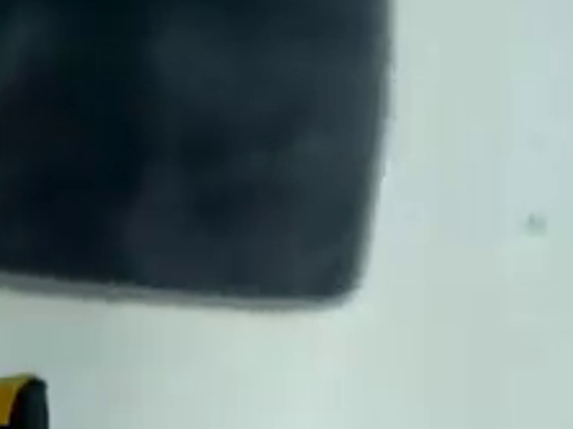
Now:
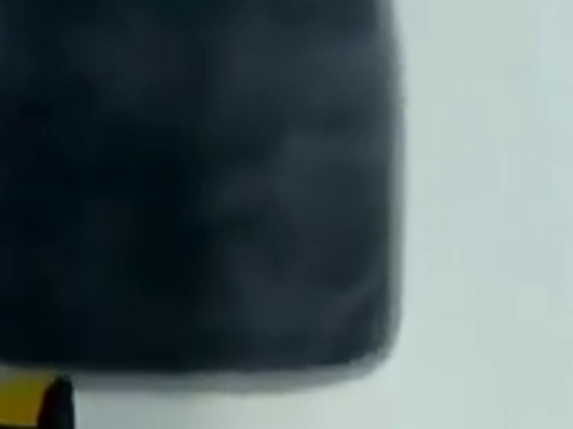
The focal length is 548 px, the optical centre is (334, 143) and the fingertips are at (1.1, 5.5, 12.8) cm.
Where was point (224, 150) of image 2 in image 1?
[241, 135]
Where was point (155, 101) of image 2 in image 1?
[190, 95]
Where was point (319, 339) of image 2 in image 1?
[293, 284]
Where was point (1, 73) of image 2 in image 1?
[62, 67]
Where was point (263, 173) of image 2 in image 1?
[271, 154]
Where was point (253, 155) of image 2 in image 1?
[264, 140]
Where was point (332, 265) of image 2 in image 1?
[314, 229]
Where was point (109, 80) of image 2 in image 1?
[155, 75]
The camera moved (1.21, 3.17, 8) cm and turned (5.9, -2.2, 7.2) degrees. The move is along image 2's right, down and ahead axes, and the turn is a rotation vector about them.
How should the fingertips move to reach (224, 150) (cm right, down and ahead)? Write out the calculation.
In image 1: (241, 135)
Lens distortion: small
Corrected for the turn = (241, 135) rotated by (-5.9, 2.2, -7.2) degrees = (265, 202)
Shift in y = 202 - 150 = 52 px
Pixels from centre = 202 - 143 = 59 px
Depth = (focal length * move down - pixels from centre * move ahead) / shift = (548 * 3.17 - 59 * 8) / 52 = (1737.16 - 472) / 52 = 1265.16 / 52 = 24.3 cm
Right of the camera = (x - centre x) * depth / focal length = (224 - 334) * 24.3 / 548 = -4.9 cm
Down from the camera = (y - centre y) * depth / focal length = (150 - 143) * 24.3 / 548 = 0.3 cm
From the fingertips = (right, down, depth) - fingertips = (-4.9, 0.3, 24.3) - (1.1, 5.5, 12.8) = (-6.0, -5.2, 11.5) cm
Would closing now pinch that exact spot? no
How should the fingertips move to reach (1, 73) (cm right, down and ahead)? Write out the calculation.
In image 1: (62, 67)
Lens distortion: too large to triangulate
Estimated depth ~ 23.8 cm
Right of the camera ~ -16.9 cm
Down from the camera ~ -3.6 cm
From the fingertips = (right, down, depth) - fingertips = (-16.9, -3.6, 23.8) - (1.1, 5.5, 12.8) = (-18.0, -9.1, 11.0) cm
Would closing now pinch that exact spot? no
